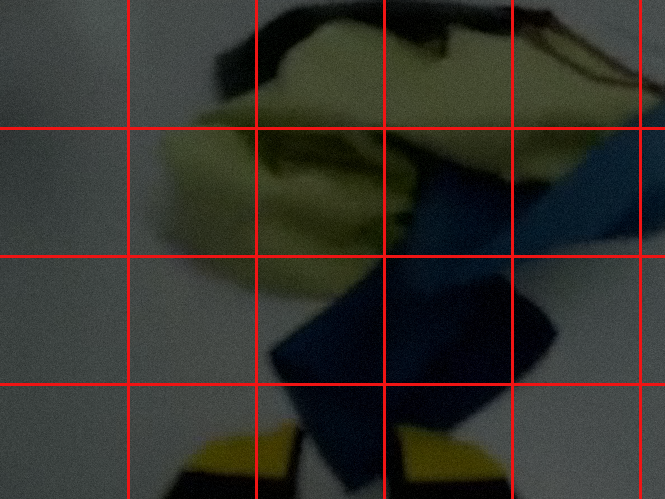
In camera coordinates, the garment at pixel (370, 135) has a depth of 16.8 centimetres.
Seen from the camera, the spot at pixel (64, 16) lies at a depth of 45.7 centimetres.
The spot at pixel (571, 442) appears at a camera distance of 12.9 centimetres.
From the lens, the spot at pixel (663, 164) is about 16.8 centimetres away.
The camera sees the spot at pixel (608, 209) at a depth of 15.4 centimetres.
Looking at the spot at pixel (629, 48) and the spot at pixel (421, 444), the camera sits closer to the spot at pixel (421, 444).
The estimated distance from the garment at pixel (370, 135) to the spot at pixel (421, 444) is 11.0 centimetres.
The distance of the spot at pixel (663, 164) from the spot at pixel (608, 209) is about 5.1 centimetres.
